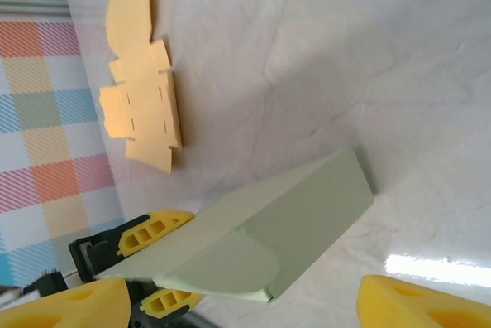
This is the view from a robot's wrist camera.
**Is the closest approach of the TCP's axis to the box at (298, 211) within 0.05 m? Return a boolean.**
true

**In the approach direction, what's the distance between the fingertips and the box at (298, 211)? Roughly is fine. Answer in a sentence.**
In the pointing direction, the distance still to close between the jaws and the box at (298, 211) is 0.07 m.

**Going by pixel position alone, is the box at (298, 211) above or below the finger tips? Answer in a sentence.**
The box at (298, 211) appears above the finger tips in the photo.

